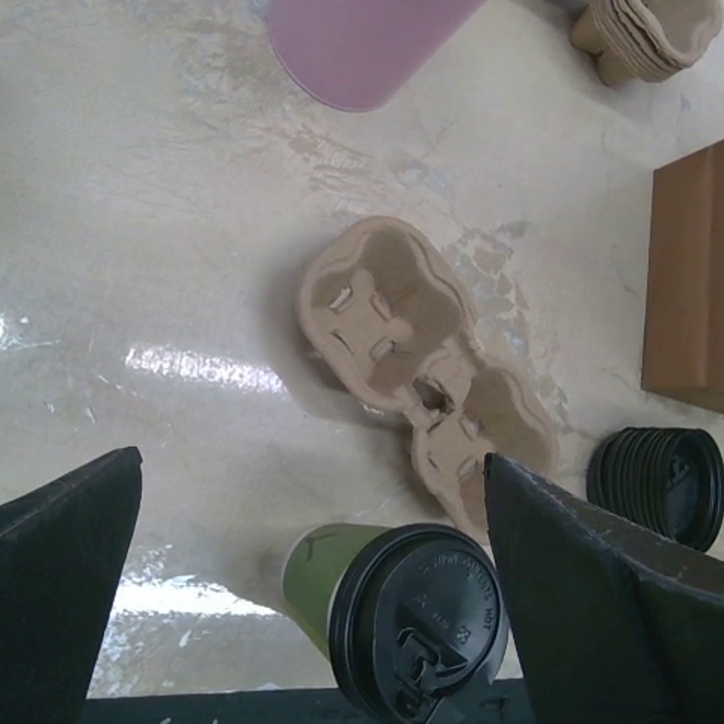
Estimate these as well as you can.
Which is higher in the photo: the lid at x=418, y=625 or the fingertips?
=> the fingertips
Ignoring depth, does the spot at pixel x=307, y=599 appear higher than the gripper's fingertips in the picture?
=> no
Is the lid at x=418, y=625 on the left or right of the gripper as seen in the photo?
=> right
